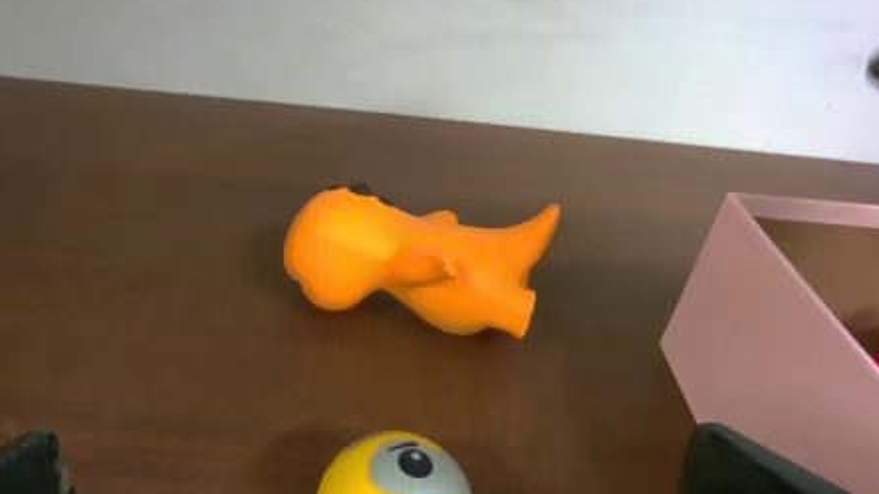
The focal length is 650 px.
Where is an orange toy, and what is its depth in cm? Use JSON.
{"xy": [451, 268], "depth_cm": 32.1}
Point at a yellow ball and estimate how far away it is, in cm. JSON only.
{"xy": [393, 491], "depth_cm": 22.0}
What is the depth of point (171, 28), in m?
0.587
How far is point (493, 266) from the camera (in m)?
0.330
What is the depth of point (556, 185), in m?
0.527
